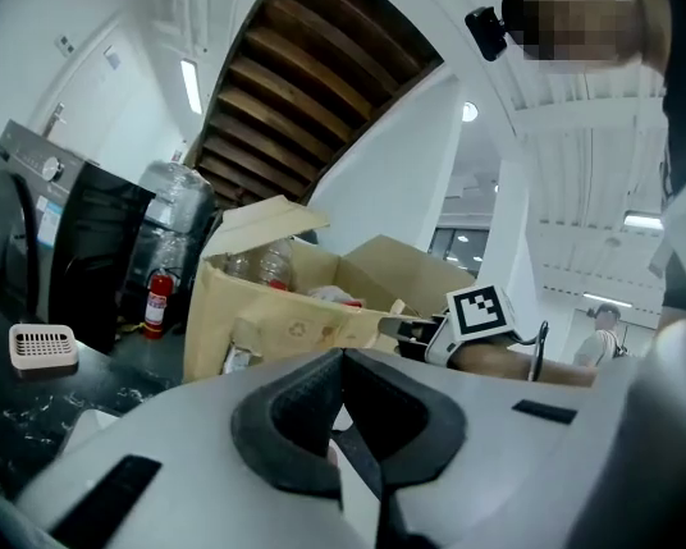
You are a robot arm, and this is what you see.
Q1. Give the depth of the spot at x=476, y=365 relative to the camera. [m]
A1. 0.177 metres

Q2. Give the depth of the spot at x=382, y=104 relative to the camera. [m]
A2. 1.197 metres

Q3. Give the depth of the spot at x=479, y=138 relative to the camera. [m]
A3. 3.453 metres

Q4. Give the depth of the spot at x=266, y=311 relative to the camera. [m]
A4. 0.322 metres

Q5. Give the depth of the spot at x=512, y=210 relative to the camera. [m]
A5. 1.179 metres

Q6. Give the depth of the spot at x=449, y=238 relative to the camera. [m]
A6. 6.861 metres

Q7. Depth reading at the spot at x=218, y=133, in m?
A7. 1.394 metres

